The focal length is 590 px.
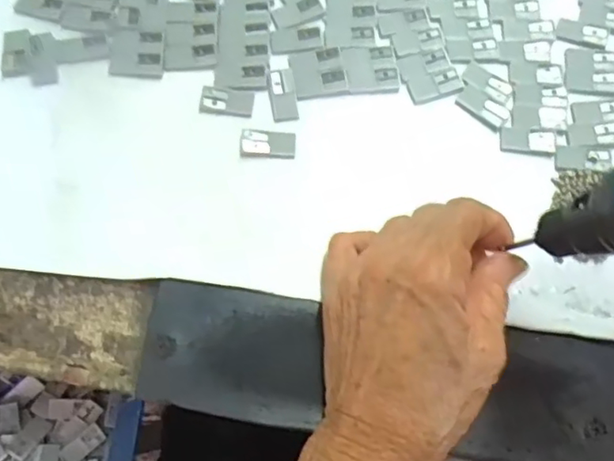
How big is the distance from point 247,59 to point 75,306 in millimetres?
153

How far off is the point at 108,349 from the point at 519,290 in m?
0.195

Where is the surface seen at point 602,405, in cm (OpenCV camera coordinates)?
(12.9, 7.6, 25.8)

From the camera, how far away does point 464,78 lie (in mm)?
318

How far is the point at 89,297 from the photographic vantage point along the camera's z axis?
0.278 metres

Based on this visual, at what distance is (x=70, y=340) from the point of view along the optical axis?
0.890 ft

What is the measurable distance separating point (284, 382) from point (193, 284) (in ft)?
0.196

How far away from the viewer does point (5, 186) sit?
0.288 m

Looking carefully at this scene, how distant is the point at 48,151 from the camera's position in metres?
0.296

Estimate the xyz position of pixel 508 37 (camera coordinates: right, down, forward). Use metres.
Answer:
(0.111, -0.106, 0.328)

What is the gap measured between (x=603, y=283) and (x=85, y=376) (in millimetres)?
247

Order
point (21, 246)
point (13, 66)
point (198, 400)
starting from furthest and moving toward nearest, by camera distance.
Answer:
point (13, 66), point (21, 246), point (198, 400)

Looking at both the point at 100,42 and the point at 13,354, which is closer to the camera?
the point at 13,354

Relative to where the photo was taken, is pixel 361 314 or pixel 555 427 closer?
pixel 361 314

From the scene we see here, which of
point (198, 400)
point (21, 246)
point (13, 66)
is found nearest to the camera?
point (198, 400)

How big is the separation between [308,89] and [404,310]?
14.7 centimetres

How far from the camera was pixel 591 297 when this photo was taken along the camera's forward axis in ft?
0.937

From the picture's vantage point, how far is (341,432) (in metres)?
0.221

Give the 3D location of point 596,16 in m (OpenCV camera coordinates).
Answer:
(0.163, -0.121, 0.334)

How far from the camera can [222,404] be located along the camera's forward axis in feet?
0.819

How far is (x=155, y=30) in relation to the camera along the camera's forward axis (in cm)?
31.9

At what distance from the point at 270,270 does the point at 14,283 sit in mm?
121

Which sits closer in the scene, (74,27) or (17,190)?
(17,190)
